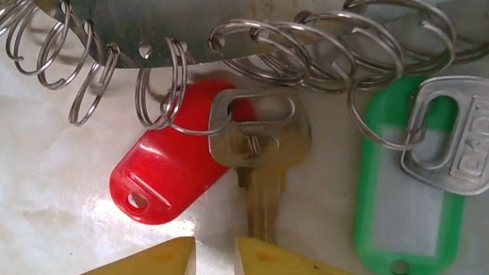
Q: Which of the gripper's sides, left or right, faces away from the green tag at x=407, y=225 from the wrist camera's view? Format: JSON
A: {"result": "left"}
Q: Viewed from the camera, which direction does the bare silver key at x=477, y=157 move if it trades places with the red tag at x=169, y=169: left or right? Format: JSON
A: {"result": "left"}
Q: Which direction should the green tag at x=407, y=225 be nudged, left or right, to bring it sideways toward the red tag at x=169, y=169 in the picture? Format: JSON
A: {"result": "left"}
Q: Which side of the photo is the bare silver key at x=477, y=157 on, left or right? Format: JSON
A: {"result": "right"}
